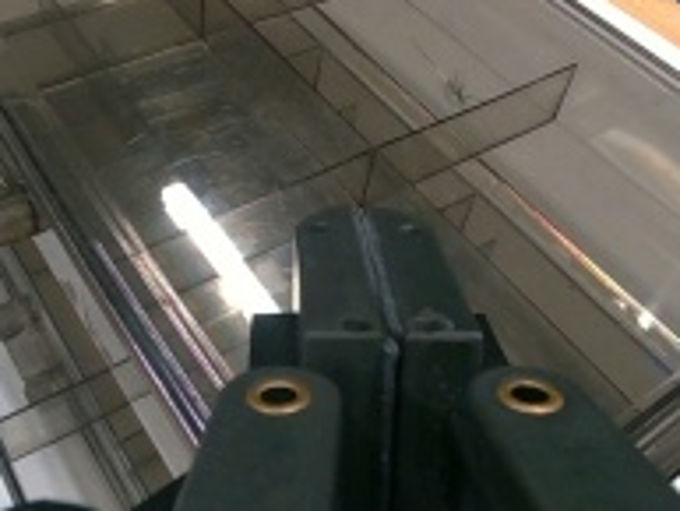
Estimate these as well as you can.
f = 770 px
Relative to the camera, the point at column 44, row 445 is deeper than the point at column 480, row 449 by 131mm.
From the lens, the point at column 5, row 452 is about 197mm away.
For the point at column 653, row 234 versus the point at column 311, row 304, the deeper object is the point at column 653, row 234.
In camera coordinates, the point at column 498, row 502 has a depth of 64mm.
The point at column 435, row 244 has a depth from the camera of 96mm.
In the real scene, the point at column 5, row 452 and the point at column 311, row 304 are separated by 149mm, point to point.
